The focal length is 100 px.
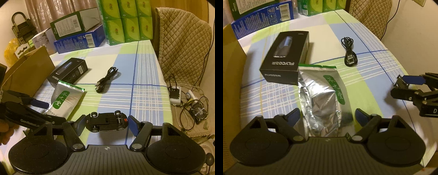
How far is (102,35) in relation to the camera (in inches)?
20.04

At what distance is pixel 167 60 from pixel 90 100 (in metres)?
0.536

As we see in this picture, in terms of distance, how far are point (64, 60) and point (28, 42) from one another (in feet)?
4.826

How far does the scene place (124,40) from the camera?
1.467 ft

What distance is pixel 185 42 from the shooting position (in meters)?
0.405

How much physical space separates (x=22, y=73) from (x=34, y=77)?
5.9cm

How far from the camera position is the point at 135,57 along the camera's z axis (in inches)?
13.63

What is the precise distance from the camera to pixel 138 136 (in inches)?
2.64

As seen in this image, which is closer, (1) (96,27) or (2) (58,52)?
(1) (96,27)

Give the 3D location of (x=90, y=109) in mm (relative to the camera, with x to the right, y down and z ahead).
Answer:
(-40, 39, 235)

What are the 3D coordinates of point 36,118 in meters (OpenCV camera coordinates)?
(-0.115, 0.041, 0.131)

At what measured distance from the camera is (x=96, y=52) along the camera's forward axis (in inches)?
17.03

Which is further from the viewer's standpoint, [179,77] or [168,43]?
[179,77]

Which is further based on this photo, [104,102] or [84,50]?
[84,50]

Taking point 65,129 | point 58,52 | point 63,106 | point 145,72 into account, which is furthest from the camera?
point 58,52

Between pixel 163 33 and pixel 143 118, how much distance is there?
1.685 feet

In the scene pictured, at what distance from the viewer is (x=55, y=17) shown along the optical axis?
1.158 m

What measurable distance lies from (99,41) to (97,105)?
388 millimetres

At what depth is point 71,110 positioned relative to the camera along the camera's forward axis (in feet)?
0.743

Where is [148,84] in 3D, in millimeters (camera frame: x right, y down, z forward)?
(111, -24, 250)

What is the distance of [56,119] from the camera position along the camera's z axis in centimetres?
17.4

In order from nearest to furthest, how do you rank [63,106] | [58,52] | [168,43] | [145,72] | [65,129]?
[65,129] < [63,106] < [145,72] < [168,43] < [58,52]

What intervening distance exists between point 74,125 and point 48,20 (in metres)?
1.992
